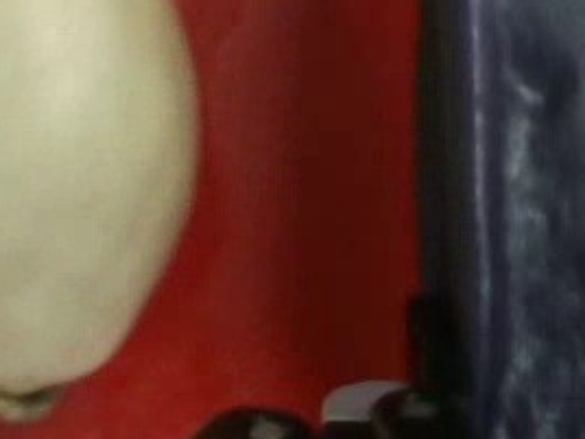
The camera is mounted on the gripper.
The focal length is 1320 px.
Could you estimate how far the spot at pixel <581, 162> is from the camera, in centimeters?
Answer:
15.8 centimeters
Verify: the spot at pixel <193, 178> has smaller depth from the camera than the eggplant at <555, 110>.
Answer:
no
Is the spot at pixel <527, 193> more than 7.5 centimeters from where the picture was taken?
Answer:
yes
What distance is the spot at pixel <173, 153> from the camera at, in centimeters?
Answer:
20.7 centimeters
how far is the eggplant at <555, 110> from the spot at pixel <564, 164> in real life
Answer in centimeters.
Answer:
0.7 centimeters
